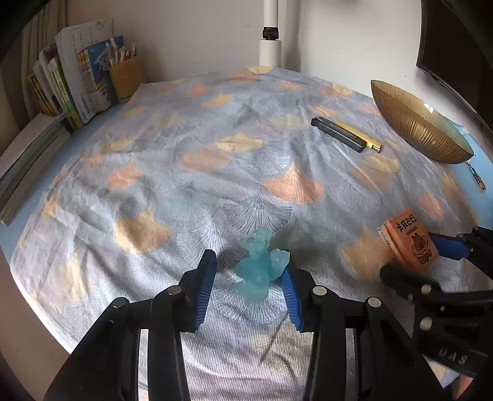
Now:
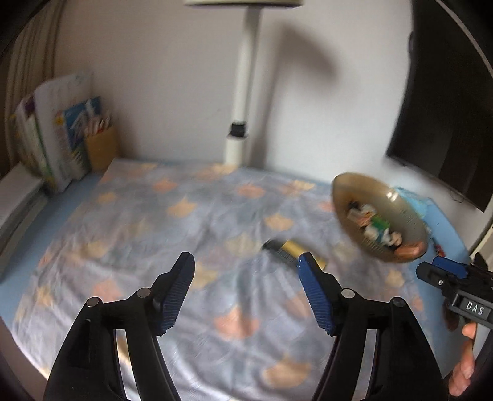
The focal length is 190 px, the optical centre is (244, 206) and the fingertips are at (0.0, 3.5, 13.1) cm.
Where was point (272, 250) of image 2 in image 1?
[322, 125]
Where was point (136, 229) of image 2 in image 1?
[167, 120]
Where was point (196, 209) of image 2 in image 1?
[234, 97]
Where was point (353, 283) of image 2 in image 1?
[413, 170]
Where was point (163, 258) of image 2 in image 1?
[199, 132]
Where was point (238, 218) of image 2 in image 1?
[281, 102]
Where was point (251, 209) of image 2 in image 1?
[293, 96]
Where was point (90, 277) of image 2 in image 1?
[107, 169]
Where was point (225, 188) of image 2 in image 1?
[263, 84]
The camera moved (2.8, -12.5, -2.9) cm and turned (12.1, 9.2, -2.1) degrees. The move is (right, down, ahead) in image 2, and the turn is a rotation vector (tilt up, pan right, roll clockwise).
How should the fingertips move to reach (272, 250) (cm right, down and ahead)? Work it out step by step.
Same point in image 1: (322, 125)
Lens distortion: too large to triangulate
Depth ~ 28.2 cm
Right of the camera ~ 4.3 cm
Down from the camera ~ 6.7 cm
Offset = (right, down, depth) - fingertips = (4.3, 6.7, 28.2) - (0.0, 3.5, 13.1) = (4.3, 3.2, 15.1) cm
Between the fingers? no
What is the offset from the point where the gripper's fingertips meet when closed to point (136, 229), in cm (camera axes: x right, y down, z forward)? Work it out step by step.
Same point in image 1: (167, 120)
Lens distortion: too large to triangulate
Depth ~ 28.8 cm
Right of the camera ~ -18.7 cm
Down from the camera ~ 4.1 cm
Offset = (right, down, depth) - fingertips = (-18.7, 4.1, 28.8) - (0.0, 3.5, 13.1) = (-18.7, 0.6, 15.7) cm
Between the fingers? no
